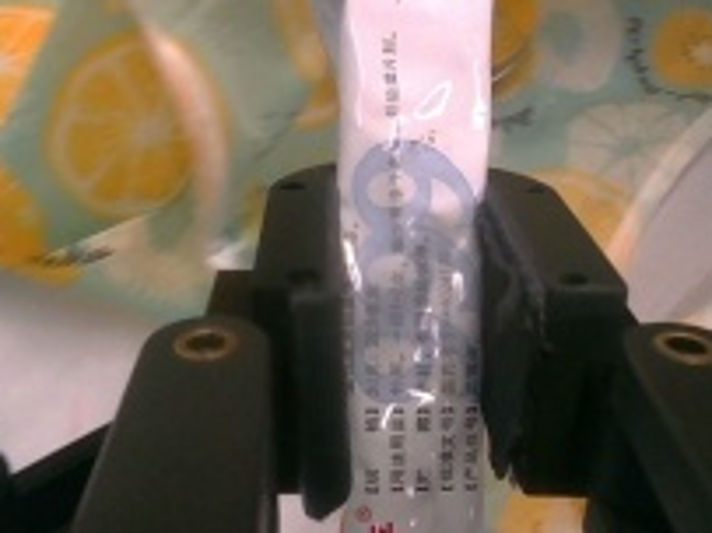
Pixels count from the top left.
> what's the gap in depth from the spot at column 401, row 233 to the spot at column 36, row 257
Use centimeters.
9.6 centimetres
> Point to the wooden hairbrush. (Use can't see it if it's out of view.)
can't see it
